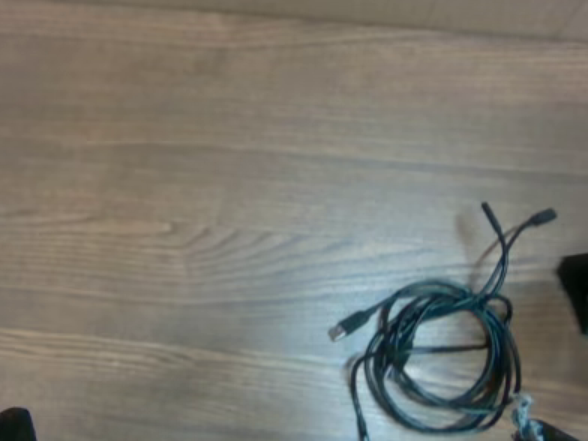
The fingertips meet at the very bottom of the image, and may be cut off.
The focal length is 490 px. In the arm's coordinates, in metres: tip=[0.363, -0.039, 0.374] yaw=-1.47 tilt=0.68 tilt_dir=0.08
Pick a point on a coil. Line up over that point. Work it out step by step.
Coil: at (444, 357)
Spot straight below the gripper: (271, 391)
Error right in the image ≈ 0.168 m
Error up in the image ≈ 0.034 m
Image right, in the arm's axes = (cos(yaw), sin(yaw)) = (cos(-1.47), sin(-1.47)) = (0.101, -0.995)
Image up, in the arm's axes = (-sin(yaw), cos(yaw)) = (0.995, 0.101)
Move = error right × image right + error up × image up = 0.168 × (0.101, -0.995) + 0.034 × (0.995, 0.101) = (0.051, -0.164) m
Goal = tip + move = (0.363, -0.039) + (0.051, -0.164) = (0.414, -0.203) m
Length of the move = √(0.051² + (-0.164)²) = 0.172 m
Lined up before the move (within 0.02 m)? 0.172 ≥ 0.02, so no
